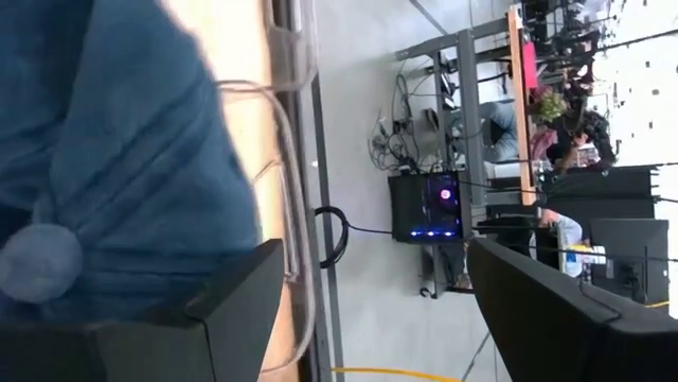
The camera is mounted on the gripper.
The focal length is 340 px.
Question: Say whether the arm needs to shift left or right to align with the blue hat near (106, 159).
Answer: left

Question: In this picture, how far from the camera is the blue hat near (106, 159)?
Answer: approximately 0.093 m

